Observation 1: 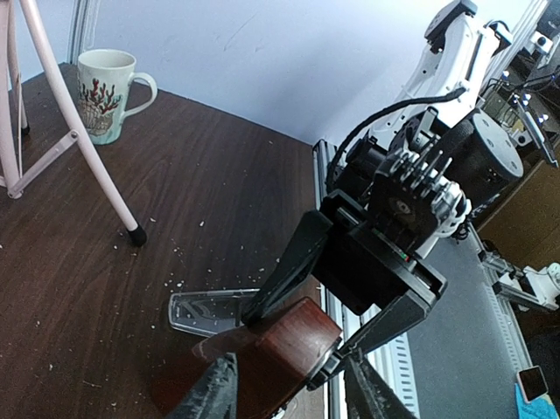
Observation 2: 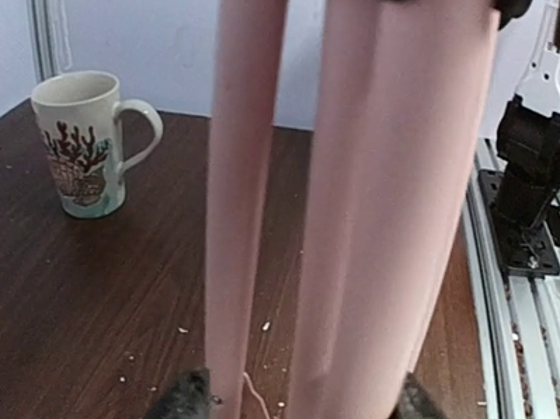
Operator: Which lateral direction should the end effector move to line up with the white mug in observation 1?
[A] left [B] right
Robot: A
